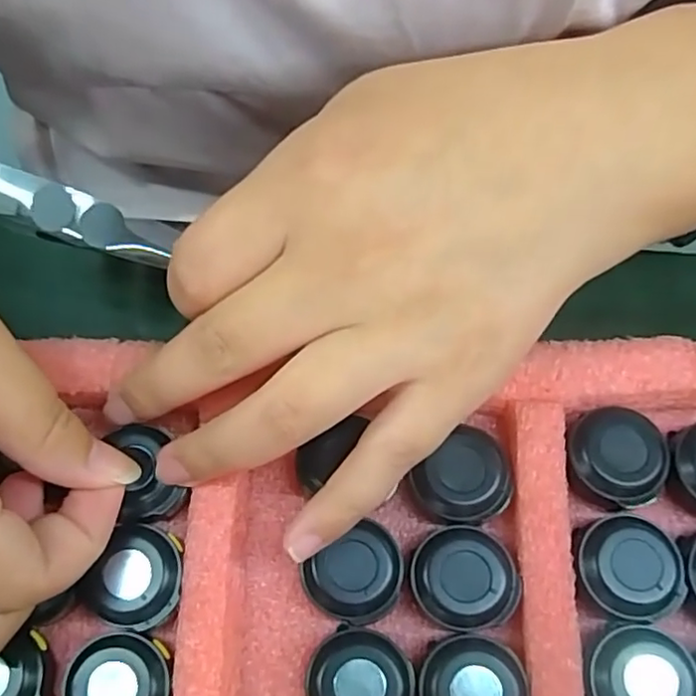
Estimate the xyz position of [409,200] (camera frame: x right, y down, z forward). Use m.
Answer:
(0.013, -0.032, 0.154)

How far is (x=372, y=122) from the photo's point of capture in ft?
0.513

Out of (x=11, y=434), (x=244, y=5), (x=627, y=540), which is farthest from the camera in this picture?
(x=244, y=5)

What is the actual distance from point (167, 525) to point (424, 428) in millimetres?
86

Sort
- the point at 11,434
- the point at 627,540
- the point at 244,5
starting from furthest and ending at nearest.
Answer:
the point at 244,5, the point at 627,540, the point at 11,434

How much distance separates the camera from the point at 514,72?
16.8 centimetres

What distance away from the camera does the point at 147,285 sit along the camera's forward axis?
251mm

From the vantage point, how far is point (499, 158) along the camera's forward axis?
16.2cm

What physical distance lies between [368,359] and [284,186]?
1.76 inches

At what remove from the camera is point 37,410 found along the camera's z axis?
0.151 m

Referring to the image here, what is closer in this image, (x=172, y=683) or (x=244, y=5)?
(x=172, y=683)

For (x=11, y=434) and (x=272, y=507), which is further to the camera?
(x=272, y=507)

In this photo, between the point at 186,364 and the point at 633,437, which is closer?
the point at 186,364

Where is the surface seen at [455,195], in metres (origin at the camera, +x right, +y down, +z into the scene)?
(0.025, -0.034, 0.158)

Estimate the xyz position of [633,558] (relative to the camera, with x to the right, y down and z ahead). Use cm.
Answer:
(8.0, 6.1, 17.4)

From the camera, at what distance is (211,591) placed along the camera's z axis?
16.6cm

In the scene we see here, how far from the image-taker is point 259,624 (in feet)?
0.565

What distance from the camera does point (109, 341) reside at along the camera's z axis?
7.78 inches

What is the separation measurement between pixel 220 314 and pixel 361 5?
0.325ft

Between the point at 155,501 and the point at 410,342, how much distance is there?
89 millimetres

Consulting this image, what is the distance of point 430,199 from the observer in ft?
0.512

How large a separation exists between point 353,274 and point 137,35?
0.114 meters
